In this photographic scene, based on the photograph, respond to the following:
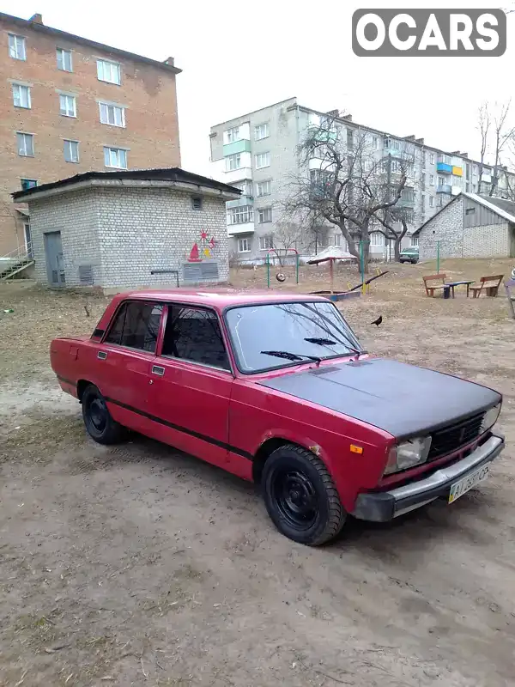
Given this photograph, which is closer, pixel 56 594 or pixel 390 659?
pixel 390 659

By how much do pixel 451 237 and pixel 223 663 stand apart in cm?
4168

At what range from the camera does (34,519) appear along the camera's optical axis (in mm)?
3387

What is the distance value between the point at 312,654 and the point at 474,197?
40.7m

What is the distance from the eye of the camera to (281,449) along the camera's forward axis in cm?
294

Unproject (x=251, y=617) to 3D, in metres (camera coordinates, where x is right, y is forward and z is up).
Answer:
(-0.03, 2.35, -1.36)

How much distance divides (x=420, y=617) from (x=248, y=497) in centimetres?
155

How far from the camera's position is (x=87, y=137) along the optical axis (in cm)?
3366

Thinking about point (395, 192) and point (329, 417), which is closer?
point (329, 417)

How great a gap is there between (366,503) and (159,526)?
147 cm

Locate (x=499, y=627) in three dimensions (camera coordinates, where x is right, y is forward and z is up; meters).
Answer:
(1.15, 2.25, -1.34)

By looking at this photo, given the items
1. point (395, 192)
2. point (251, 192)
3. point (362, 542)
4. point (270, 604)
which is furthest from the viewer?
point (251, 192)

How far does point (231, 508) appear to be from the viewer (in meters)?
3.44

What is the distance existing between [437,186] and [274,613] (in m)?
64.8

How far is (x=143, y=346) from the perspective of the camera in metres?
4.17

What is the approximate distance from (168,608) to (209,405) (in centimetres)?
132

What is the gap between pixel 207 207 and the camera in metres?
18.9

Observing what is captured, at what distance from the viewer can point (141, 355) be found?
4098 millimetres

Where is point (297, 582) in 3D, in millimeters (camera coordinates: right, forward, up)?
(219, 2602, -1310)

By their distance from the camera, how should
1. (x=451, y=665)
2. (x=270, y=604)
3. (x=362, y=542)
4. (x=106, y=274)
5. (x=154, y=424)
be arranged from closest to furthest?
1. (x=451, y=665)
2. (x=270, y=604)
3. (x=362, y=542)
4. (x=154, y=424)
5. (x=106, y=274)

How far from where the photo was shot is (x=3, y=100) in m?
29.8

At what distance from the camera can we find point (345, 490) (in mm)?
2650

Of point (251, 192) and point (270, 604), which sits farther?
point (251, 192)
